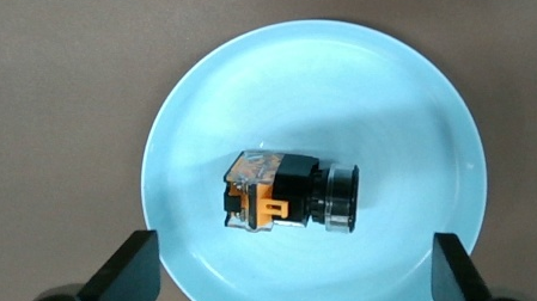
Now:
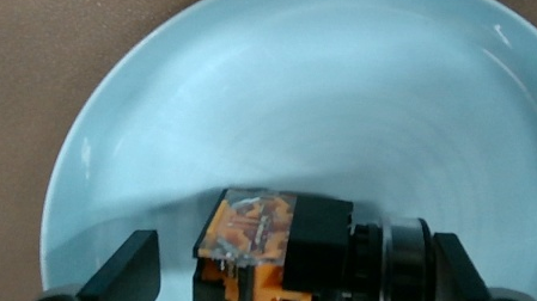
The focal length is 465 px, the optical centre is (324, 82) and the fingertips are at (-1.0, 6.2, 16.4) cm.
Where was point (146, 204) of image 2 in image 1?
[197, 160]
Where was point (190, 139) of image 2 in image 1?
[223, 121]
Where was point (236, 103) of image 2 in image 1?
[248, 99]
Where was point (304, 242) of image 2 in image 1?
[285, 174]
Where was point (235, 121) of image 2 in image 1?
[248, 110]
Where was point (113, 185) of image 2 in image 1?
[178, 149]
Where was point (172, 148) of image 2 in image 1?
[212, 127]
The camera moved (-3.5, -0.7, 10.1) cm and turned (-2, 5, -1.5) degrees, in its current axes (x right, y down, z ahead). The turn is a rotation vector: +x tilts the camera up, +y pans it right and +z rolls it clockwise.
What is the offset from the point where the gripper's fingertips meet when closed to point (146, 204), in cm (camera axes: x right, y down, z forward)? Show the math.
In image 1: (197, 160)
Lens distortion: small
With the camera's turn undone = (197, 160) rotated by (2, -5, 1.5) degrees = (151, 141)
Disparity in y = 141 − 204 = -63 px
Pixels from centre = 141 − 82 = 59 px
Depth = (focal length × move down − pixels from centre × move ahead) / disparity = (465 × (-0.7) − 59 × 10.1) / (-63) = (-325.5 − 595.9) / (-63) = -921.4 / (-63) = 14.6 cm
Right of the camera = (x − centre x) × depth / focal length = (146 − 324) × 14.6 / 465 = -5.6 cm
Down from the camera = (y − centre y) × depth / focal length = (204 − 82) × 14.6 / 465 = 3.8 cm
Offset = (right, down, depth) − fingertips = (-5.6, 3.8, 14.6) − (-1.0, 6.2, 16.4) = (-4.6, -2.4, -1.8) cm
Between the fingers? no
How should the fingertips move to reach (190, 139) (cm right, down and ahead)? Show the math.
In image 1: (223, 121)
Lens distortion: small
With the camera's turn undone = (223, 121) rotated by (2, -5, 1.5) degrees = (179, 102)
Disparity in y = 102 − 139 = -37 px
Pixels from centre = 102 − 82 = 20 px
Depth = (focal length × move down − pixels from centre × move ahead) / disparity = (465 × (-0.7) − 20 × 10.1) / (-37) = (-325.5 − 202) / (-37) = -527.5 / (-37) = 14.3 cm
Right of the camera = (x − centre x) × depth / focal length = (190 − 324) × 14.3 / 465 = -4.1 cm
Down from the camera = (y − centre y) × depth / focal length = (139 − 82) × 14.3 / 465 = 1.8 cm
Offset = (right, down, depth) − fingertips = (-4.1, 1.8, 14.3) − (-1.0, 6.2, 16.4) = (-3.1, -4.4, -2.1) cm
Between the fingers? no
